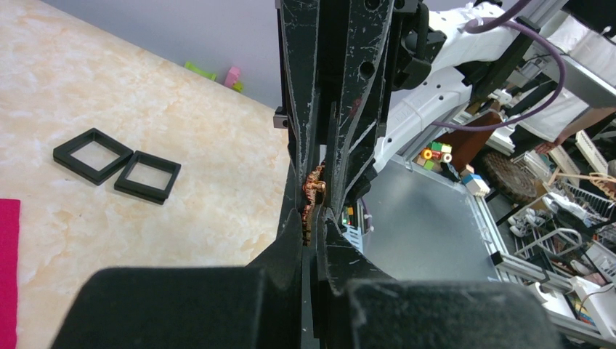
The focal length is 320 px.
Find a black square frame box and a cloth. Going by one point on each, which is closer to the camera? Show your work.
Black square frame box: pixel (96, 176), depth ≈ 42.5 cm
Cloth: pixel (9, 205), depth ≈ 36.4 cm
Depths: 36.4 < 42.5
Answer: cloth
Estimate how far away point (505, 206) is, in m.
2.320
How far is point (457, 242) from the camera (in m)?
0.746
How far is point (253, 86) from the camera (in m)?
0.803
